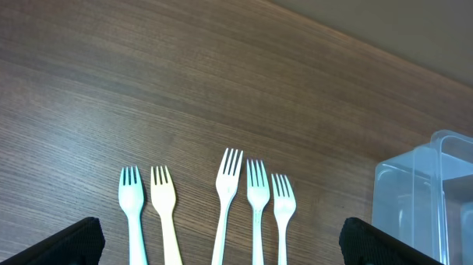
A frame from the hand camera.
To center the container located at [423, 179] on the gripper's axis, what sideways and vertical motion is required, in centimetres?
21.8 cm right, then 8.6 cm down
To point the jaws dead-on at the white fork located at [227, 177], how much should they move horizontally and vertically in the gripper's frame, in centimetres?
0.5 cm right, then 10.2 cm down
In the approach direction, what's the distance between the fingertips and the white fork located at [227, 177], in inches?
Around 7.2 in
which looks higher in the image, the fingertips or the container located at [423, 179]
The container located at [423, 179]
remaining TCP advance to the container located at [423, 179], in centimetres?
Around 15.6 cm
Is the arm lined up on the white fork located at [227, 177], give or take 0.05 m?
No
